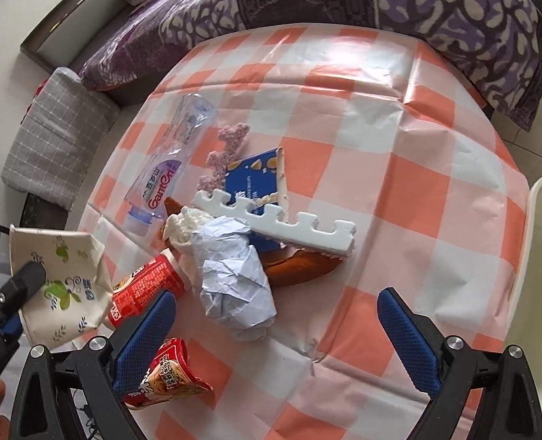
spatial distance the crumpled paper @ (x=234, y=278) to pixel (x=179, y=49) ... 65.0 centimetres.
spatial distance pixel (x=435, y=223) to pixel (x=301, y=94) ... 19.0 centimetres.
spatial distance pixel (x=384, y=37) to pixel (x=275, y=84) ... 17.4 centimetres.
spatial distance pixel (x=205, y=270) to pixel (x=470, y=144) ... 25.3 centimetres.
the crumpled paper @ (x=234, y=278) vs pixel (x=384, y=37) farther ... Pixel (x=384, y=37).
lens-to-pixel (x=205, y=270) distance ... 16.8 centimetres.
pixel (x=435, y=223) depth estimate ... 16.2 centimetres.
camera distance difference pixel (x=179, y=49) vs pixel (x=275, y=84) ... 25.3 centimetres.
